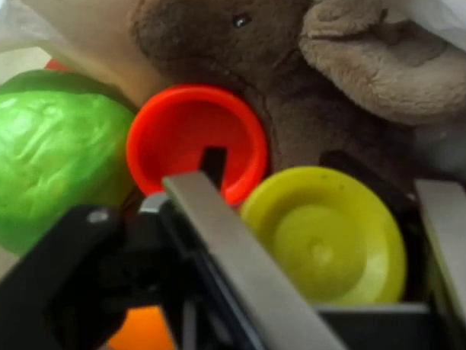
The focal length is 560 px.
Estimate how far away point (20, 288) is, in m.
0.09
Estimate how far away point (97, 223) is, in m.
0.11
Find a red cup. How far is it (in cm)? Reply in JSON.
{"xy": [193, 118], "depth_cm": 20.2}
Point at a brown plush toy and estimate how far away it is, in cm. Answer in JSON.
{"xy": [343, 78], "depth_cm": 17.3}
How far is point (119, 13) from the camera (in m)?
0.20
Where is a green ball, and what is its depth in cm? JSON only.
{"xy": [38, 158], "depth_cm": 20.4}
